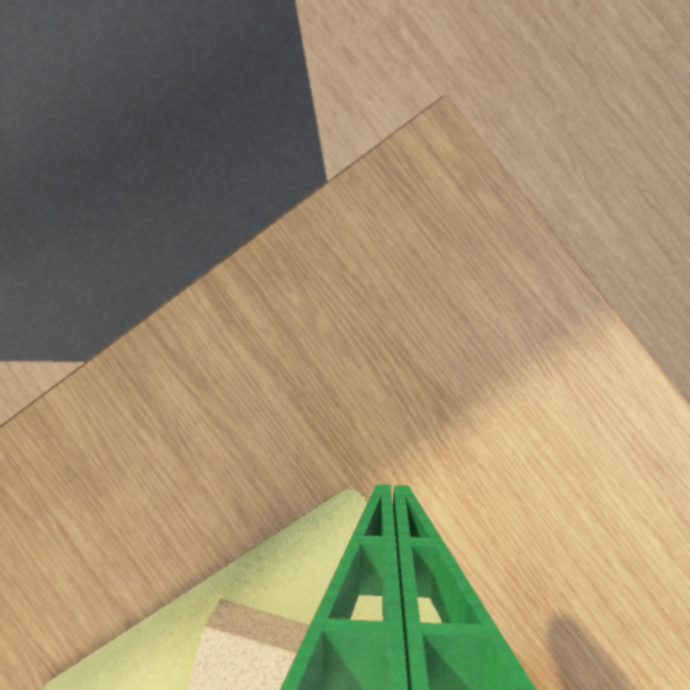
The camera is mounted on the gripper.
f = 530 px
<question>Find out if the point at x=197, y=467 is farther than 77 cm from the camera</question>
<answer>no</answer>
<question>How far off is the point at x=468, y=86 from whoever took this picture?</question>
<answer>Its depth is about 120.8 cm.</answer>
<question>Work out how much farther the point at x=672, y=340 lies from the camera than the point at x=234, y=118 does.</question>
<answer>By about 58.9 cm.</answer>
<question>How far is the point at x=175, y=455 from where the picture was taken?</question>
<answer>Roughly 31.7 cm from the viewpoint.</answer>
